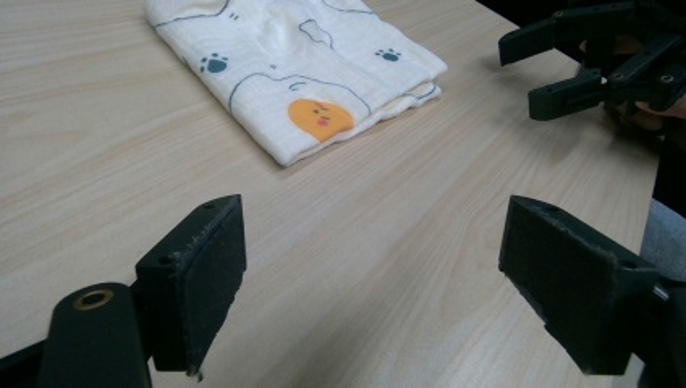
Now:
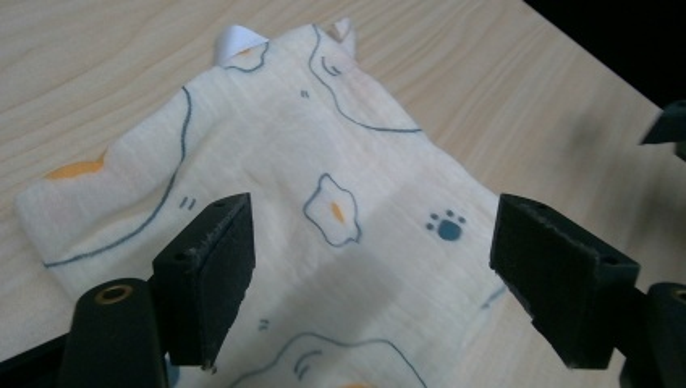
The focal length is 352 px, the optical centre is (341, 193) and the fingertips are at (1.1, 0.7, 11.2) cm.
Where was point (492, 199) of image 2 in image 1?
[422, 50]
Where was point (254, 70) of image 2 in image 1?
out of view
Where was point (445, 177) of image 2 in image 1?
[389, 34]
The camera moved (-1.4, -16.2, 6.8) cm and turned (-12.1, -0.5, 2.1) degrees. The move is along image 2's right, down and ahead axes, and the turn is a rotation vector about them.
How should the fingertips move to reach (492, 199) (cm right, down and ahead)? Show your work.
In image 1: (422, 50)
Lens distortion: small
Without the rotation = (422, 50) rotated by (12.1, 0.5, -2.1) degrees = (428, -50)
Shift in y = -50 - 199 = -249 px
Pixels from centre = -50 - 193 = -243 px
Depth = (focal length * move down - pixels from centre * move ahead) / shift = (352 * (-16.2) - (-243) * 6.8) / (-249) = (-5702.4 - (-1652.4)) / (-249) = -4050 / (-249) = 16.3 cm
Right of the camera = (x - centre x) * depth / focal length = (492 - 341) * 16.3 / 352 = 7.0 cm
Down from the camera = (y - centre y) * depth / focal length = (199 - 193) * 16.3 / 352 = 0.3 cm
From the fingertips = (right, down, depth) - fingertips = (7.0, 0.3, 16.3) - (1.1, 0.7, 11.2) = (5.9, -0.4, 5.1) cm
Between the fingers? no
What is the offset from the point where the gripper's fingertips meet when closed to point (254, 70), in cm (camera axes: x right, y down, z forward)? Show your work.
In image 1: out of view, so can't triangulate
Estimated depth ≈ 15.2 cm
Right of the camera = (x - centre x) * depth / focal length = (254 - 341) * 15.2 / 352 = -3.8 cm
Down from the camera = (y - centre y) * depth / focal length = (70 - 193) * 15.2 / 352 = -5.3 cm
From the fingertips = (right, down, depth) - fingertips = (-3.8, -5.3, 15.2) - (1.1, 0.7, 11.2) = (-4.9, -6.0, 4.0) cm
Between the fingers? no
